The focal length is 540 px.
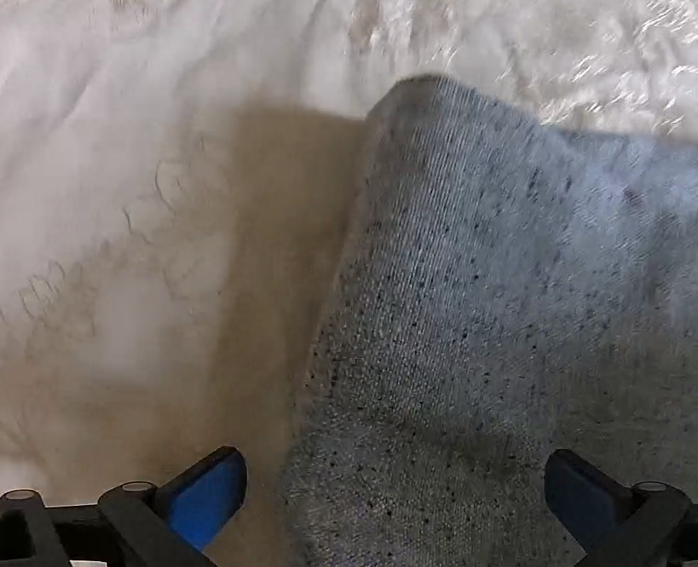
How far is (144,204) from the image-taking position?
0.554ft

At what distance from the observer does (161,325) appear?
0.509 feet

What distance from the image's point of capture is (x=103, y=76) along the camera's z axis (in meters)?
0.188

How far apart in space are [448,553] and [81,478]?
107 millimetres

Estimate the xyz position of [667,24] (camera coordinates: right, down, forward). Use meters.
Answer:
(0.171, -0.152, 0.234)

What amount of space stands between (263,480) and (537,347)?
0.280ft

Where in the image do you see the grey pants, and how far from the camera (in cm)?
[545,314], 14.0 cm

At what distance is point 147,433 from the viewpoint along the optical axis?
0.144 m

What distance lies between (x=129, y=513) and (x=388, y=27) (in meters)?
0.199

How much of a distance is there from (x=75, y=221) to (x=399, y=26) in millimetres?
147

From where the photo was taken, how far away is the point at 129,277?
160 millimetres

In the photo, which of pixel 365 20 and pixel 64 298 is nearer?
pixel 64 298

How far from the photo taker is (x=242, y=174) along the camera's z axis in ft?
0.573

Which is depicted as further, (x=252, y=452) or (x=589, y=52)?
(x=589, y=52)

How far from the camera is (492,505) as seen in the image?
0.404 ft

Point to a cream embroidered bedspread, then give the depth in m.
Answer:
(78, 106), 0.182 m

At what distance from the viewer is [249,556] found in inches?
5.27

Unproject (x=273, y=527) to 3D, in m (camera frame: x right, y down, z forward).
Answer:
(-0.022, 0.068, 0.138)

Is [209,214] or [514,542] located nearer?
[514,542]
